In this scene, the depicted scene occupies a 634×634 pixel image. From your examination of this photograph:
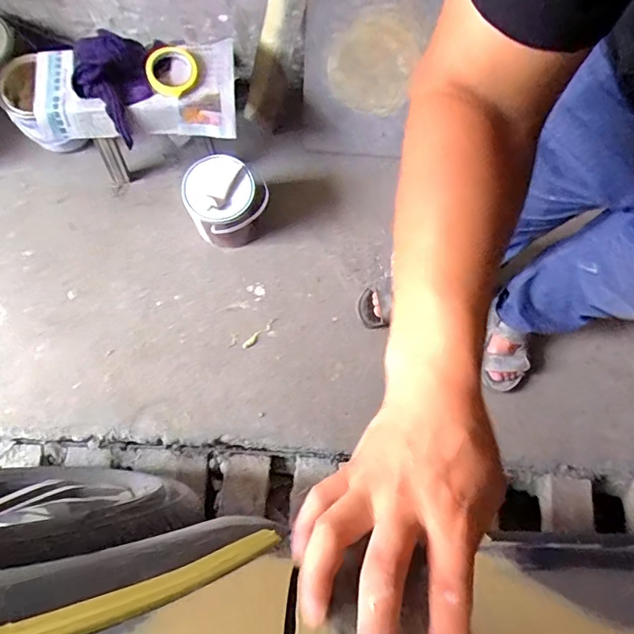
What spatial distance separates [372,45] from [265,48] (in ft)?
0.742

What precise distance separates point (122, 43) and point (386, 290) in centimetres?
71.5

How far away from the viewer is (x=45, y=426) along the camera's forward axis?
41.80 inches

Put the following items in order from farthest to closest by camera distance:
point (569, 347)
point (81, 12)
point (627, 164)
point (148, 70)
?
point (569, 347)
point (81, 12)
point (148, 70)
point (627, 164)

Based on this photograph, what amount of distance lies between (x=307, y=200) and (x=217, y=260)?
0.888ft

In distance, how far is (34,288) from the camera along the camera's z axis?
3.632 ft

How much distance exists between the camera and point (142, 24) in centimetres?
106.8

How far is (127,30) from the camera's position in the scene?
110.9cm

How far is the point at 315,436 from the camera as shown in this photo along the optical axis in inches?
42.08

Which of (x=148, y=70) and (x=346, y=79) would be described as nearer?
(x=148, y=70)

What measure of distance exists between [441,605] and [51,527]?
0.508m

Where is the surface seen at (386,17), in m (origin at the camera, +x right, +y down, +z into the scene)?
(0.140, -0.602, 0.953)

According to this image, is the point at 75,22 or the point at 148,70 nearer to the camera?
the point at 148,70

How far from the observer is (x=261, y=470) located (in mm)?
1109

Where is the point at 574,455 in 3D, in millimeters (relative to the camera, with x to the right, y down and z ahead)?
(603, 323, 1106)

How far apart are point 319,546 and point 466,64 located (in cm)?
28.5

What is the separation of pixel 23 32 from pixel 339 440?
3.948 ft

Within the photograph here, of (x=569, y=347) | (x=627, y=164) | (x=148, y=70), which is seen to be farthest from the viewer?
(x=569, y=347)

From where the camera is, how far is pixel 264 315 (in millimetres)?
1118

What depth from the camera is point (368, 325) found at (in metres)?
1.104

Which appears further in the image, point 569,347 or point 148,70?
point 569,347

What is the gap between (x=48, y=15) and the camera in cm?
102.9

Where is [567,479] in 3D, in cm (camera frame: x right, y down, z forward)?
(57.2, 37.2, 108.2)
